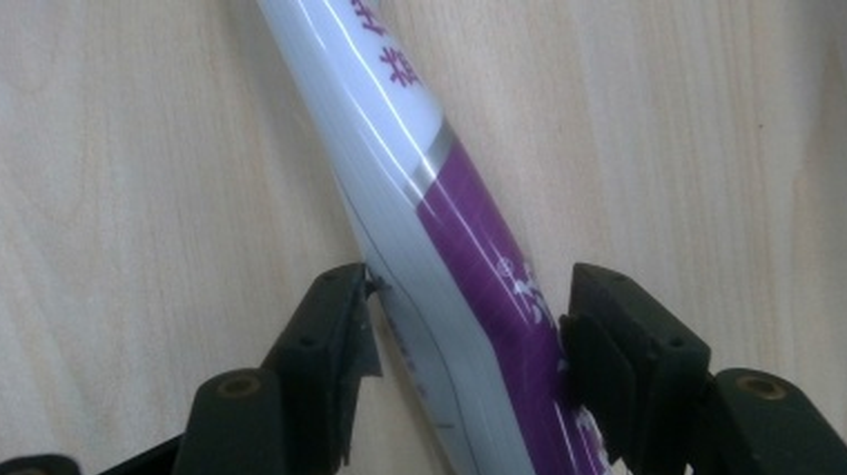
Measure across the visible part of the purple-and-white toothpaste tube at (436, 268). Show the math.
Physical span ≈ 2.5 cm
Edges: (380, 292), (512, 238)
Apparent span = √((512 - 380)² + (292 - 238)²) = 143 px
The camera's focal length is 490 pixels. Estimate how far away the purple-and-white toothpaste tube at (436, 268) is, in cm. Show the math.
Distance = focal length × physical span / apparent span = 490 × 2.5 / 143 = 8.6 cm
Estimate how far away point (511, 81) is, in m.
0.116
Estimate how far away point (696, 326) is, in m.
0.126
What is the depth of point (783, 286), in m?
0.128
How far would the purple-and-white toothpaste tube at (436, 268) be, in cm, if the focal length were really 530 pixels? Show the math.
Distance = focal length × physical span / apparent span = 530 × 2.5 / 143 = 9.3 cm
